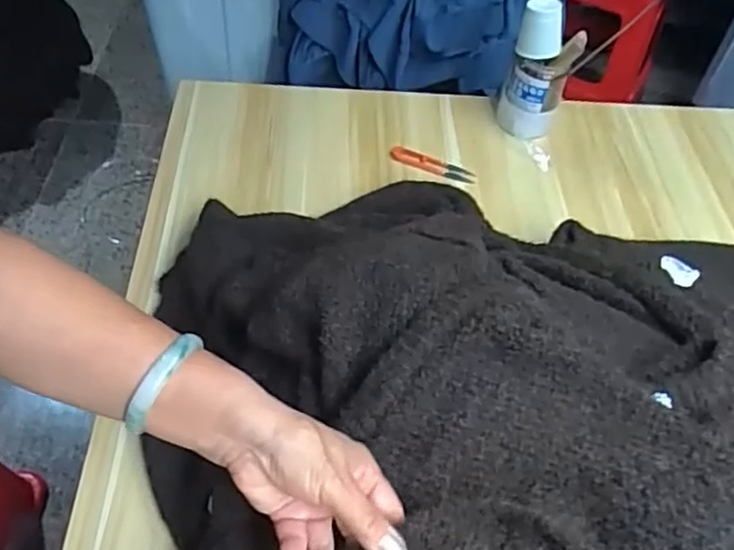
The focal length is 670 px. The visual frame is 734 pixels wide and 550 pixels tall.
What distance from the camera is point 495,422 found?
45.9cm

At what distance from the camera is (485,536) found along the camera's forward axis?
1.383 ft

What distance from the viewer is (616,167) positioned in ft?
3.07

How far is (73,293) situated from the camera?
0.39m

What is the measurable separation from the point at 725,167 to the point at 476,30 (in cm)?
48.4

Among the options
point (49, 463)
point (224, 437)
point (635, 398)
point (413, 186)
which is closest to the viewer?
point (224, 437)

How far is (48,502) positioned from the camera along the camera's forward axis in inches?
48.87

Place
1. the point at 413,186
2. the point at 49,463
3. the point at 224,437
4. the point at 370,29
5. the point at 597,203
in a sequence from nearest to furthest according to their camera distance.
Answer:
the point at 224,437 < the point at 413,186 < the point at 597,203 < the point at 370,29 < the point at 49,463

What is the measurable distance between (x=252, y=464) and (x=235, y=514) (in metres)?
0.13

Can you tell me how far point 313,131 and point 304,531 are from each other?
617 millimetres

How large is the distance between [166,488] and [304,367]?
6.98 inches

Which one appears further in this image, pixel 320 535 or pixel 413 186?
pixel 413 186

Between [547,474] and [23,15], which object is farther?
[23,15]

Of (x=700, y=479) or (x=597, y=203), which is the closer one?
(x=700, y=479)

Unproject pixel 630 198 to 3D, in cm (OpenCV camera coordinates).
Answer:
(34.8, -10.2, 90.0)

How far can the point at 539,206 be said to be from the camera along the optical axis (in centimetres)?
90.8

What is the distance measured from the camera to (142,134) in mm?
1865

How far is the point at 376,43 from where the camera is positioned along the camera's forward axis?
47.25 inches

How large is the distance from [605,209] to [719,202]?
0.581 ft

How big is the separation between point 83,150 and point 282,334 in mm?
1497

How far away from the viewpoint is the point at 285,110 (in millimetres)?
928

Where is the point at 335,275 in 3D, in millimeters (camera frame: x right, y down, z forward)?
(-26, 0, 534)

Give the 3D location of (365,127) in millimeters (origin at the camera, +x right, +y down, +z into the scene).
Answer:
(-3, -208, 936)
